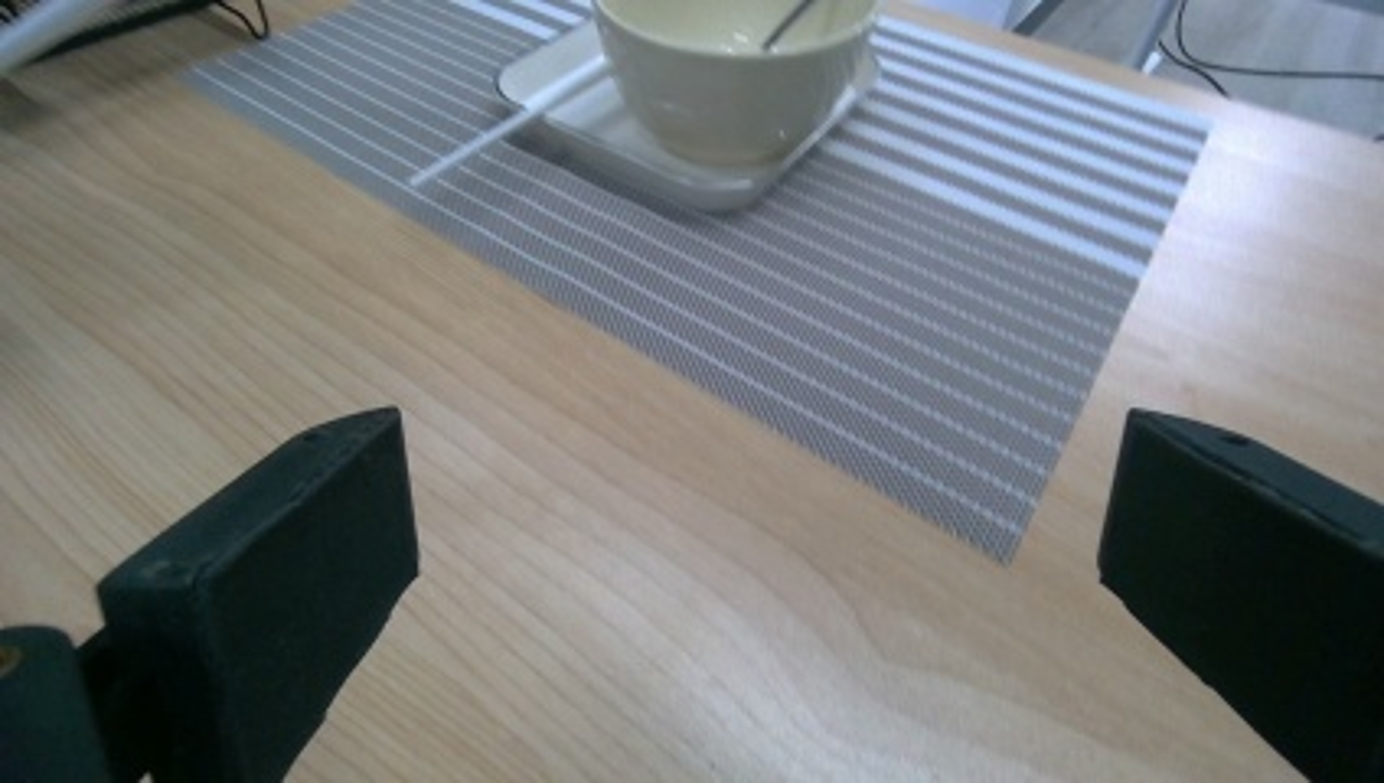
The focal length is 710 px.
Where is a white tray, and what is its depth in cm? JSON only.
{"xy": [719, 187], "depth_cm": 28.7}
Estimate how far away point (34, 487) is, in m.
0.215
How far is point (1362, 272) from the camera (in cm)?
28.9
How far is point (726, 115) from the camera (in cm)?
27.8
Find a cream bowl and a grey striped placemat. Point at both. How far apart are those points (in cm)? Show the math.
Cream bowl: pixel (729, 99), depth ~ 26.9 cm
Grey striped placemat: pixel (892, 308), depth ~ 27.0 cm
Gap across the image ~ 10.1 cm
Depth gap = 27.0 - 26.9 = 0.1 cm
Straight-line distance = sqrt(gap across the image**2 + depth gap**2) = sqrt(10.1**2 + 0.1**2) = 10.1 cm
